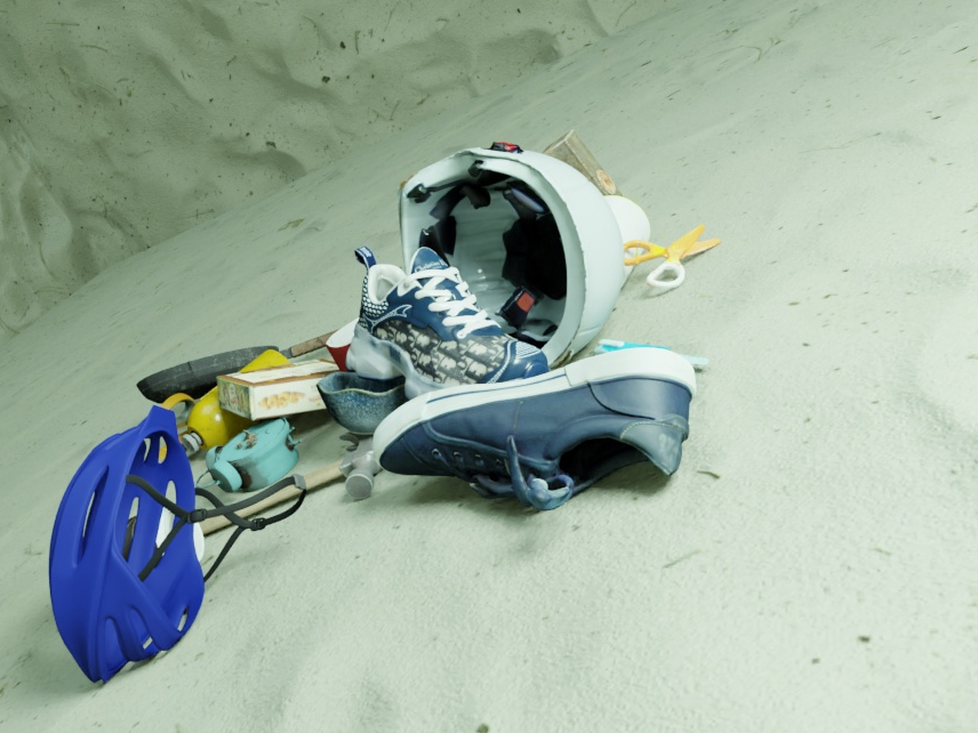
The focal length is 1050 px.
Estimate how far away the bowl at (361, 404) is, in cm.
107.0
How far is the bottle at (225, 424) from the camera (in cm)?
133.4
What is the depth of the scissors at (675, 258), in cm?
110.2
